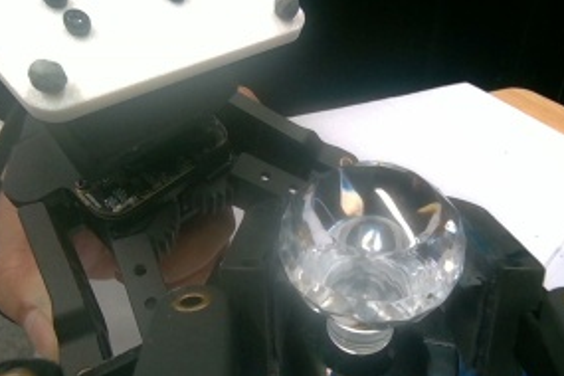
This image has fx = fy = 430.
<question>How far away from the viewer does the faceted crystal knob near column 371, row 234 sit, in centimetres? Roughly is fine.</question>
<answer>8 centimetres from the camera.</answer>
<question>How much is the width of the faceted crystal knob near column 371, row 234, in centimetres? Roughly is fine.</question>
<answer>Roughly 3 centimetres.</answer>
